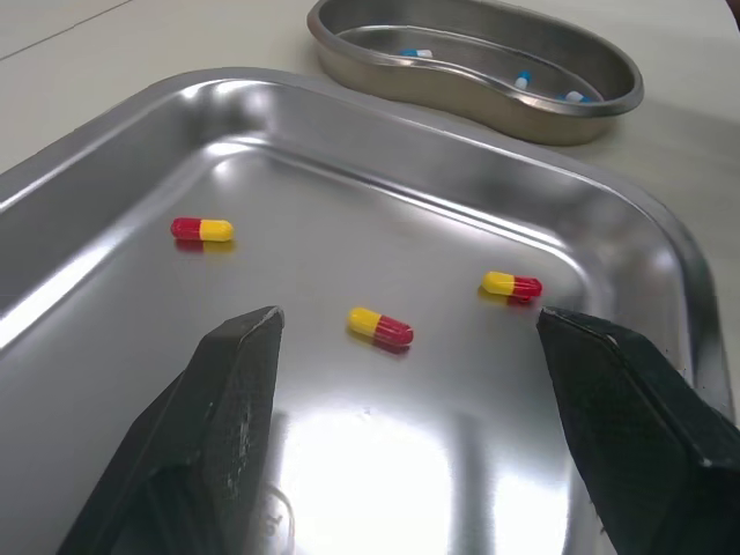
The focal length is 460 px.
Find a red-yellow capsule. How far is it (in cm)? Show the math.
Location: (386, 330)
Edge pixels: (348, 315), (412, 339)
Size in pixels = √((412 - 348)² + (339 - 315)²) = 68 px
Actual size ≈ 2.0 cm
Depth = focal length · actual size / size in pixels = 460 · 2.0 / 68 = 13.5 cm
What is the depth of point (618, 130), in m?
0.24
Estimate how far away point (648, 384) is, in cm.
6.6
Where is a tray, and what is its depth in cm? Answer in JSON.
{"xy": [361, 199], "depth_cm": 18.1}
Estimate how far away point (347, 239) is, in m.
0.17
